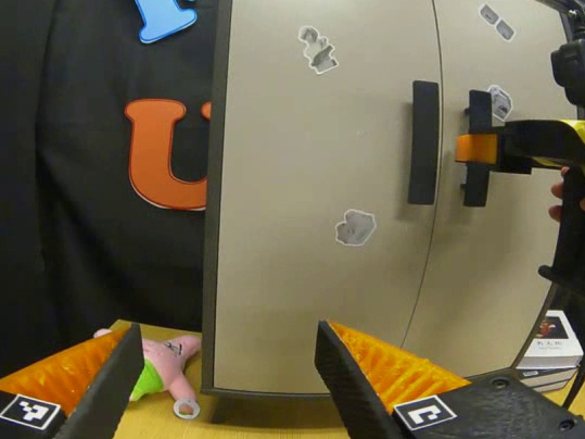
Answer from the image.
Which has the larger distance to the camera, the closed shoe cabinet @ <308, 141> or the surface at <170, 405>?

the surface at <170, 405>

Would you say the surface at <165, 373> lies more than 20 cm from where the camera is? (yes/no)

yes

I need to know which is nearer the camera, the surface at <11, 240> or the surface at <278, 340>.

the surface at <278, 340>

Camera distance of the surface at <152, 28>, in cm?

73 cm

